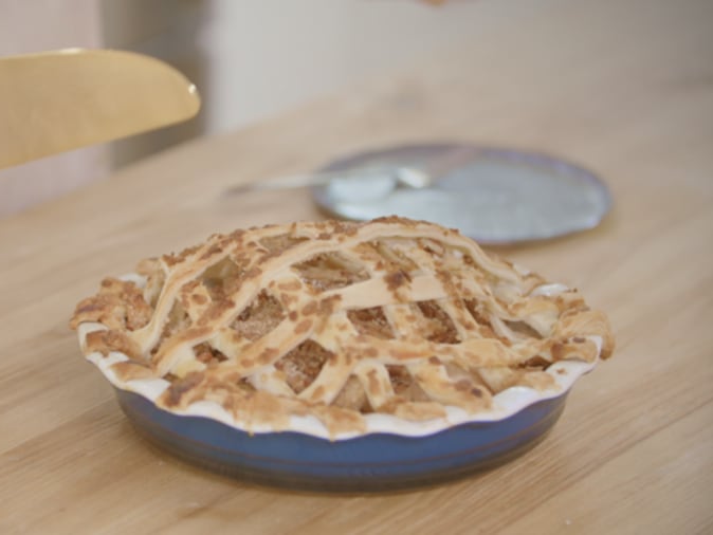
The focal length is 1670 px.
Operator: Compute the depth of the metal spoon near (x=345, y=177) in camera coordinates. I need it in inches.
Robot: Roughly 46.2 in from the viewpoint.
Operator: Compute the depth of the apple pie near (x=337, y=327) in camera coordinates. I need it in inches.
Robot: Roughly 31.9 in from the viewpoint.
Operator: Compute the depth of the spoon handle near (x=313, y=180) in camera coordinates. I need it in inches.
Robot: Roughly 46.2 in from the viewpoint.
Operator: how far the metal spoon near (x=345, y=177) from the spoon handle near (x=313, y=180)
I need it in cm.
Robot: That's roughly 2.2 cm.
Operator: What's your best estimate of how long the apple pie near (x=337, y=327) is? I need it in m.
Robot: around 0.267 m
